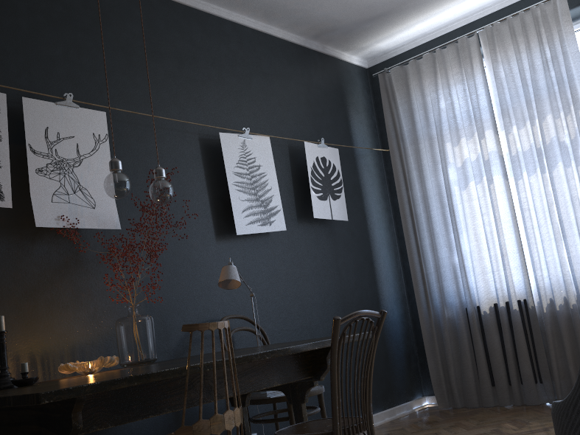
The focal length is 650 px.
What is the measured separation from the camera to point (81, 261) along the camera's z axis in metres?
3.32

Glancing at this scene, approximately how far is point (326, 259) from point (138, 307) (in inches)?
65.8

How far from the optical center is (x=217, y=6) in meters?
4.46

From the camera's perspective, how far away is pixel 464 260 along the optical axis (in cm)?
498

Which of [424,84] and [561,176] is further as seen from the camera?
[424,84]

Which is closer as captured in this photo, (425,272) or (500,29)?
(500,29)

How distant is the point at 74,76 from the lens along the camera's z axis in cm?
353

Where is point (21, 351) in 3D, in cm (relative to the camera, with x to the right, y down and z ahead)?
(-122, 61, 300)

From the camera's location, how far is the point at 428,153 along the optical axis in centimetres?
516

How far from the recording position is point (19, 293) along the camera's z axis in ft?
10.0

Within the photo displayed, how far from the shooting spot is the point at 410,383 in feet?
17.2

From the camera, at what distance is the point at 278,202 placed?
14.4 ft

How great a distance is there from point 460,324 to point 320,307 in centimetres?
113

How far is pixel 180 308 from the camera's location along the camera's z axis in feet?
12.2

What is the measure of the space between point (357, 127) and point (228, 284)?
255 cm

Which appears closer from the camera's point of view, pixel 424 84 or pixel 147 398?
pixel 147 398

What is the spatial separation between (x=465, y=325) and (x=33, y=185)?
129 inches

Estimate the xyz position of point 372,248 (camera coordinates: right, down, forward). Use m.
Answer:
(0.67, 0.25, 5.26)

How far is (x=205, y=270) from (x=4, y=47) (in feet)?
5.24

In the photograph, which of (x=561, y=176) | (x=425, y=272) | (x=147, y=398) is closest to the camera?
(x=147, y=398)

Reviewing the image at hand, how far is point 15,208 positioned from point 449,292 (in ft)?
10.6

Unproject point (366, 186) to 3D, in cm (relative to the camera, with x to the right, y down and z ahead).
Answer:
(64, -25, 539)

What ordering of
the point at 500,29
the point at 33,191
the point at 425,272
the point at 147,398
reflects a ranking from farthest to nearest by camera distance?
the point at 425,272 → the point at 500,29 → the point at 33,191 → the point at 147,398
